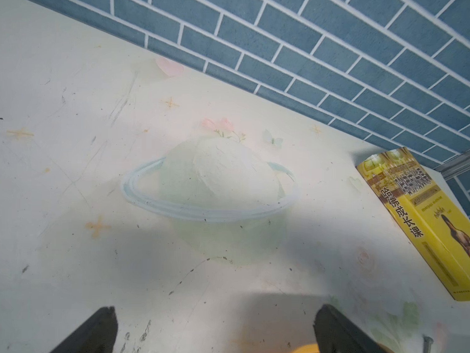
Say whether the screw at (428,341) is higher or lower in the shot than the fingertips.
lower
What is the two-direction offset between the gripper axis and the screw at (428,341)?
right 31.4 centimeters, down 23.4 centimeters
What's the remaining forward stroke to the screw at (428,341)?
11.7 centimeters
